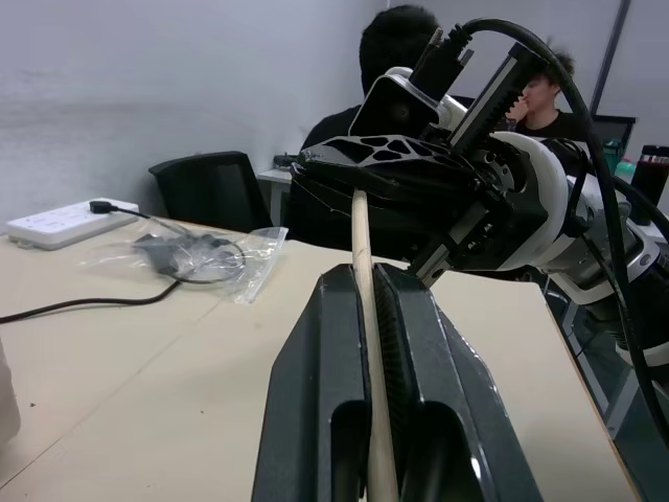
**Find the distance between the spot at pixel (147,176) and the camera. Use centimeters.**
97.3 cm

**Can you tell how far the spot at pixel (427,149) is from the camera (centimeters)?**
17.1 cm

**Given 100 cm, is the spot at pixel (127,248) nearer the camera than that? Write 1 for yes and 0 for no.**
1

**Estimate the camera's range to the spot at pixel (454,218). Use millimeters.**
182 mm

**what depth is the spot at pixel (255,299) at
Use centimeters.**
53.2 cm

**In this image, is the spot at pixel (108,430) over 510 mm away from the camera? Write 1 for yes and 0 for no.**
0

